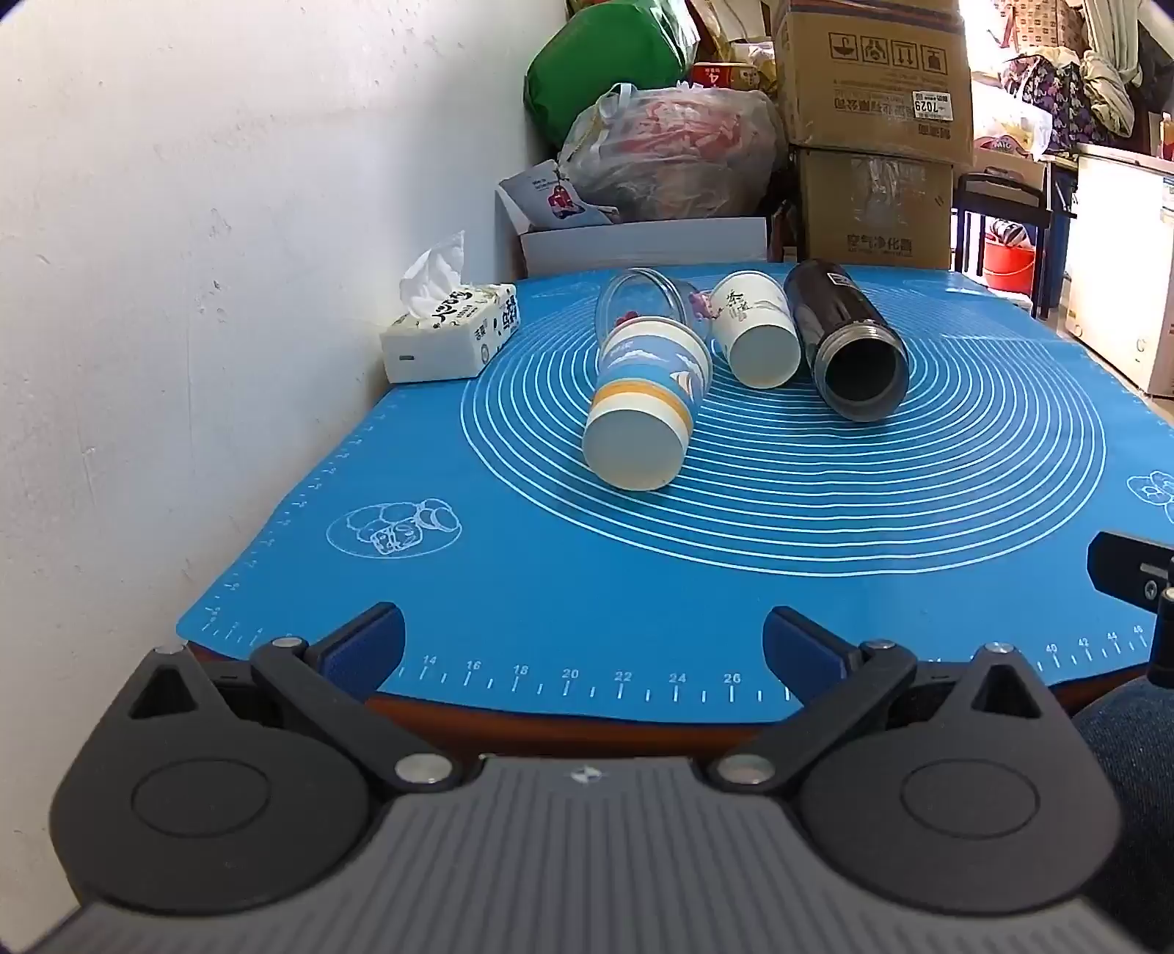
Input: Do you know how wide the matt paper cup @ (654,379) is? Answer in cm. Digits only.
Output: 5.2
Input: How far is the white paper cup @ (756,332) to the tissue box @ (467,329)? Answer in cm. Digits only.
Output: 22.5
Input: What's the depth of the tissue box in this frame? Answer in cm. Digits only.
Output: 42.3
